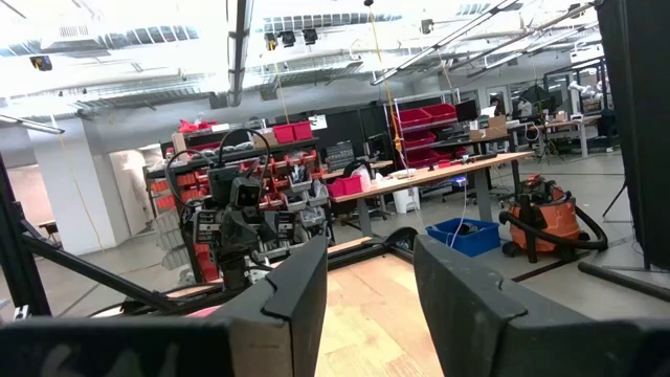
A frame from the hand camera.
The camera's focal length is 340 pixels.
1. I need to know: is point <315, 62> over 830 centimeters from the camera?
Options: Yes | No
No
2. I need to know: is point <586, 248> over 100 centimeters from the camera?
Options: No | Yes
Yes
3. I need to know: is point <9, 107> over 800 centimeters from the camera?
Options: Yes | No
No
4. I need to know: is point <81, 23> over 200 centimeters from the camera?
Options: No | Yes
Yes
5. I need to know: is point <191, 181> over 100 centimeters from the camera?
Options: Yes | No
Yes
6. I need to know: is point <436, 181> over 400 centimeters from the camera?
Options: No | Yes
No
